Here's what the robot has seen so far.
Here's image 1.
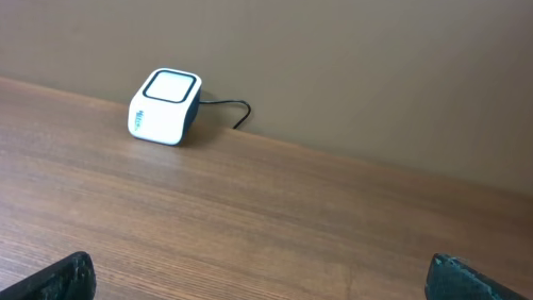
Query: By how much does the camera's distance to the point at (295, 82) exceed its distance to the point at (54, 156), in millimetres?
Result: That's about 155mm.
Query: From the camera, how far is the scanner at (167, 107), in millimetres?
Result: Maybe 527mm.
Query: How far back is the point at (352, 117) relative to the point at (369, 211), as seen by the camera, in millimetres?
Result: By about 145mm.
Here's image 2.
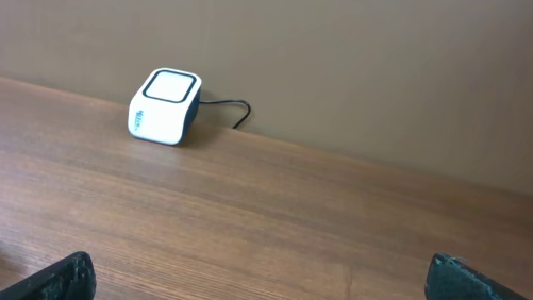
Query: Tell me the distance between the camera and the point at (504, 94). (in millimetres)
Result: 574mm from the camera.
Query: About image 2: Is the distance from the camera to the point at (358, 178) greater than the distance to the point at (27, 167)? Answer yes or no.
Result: yes
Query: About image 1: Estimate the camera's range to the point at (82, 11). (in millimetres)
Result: About 615mm.
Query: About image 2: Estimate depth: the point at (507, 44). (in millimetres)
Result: I'd estimate 540mm.
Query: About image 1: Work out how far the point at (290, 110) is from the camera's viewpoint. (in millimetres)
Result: 640mm from the camera.
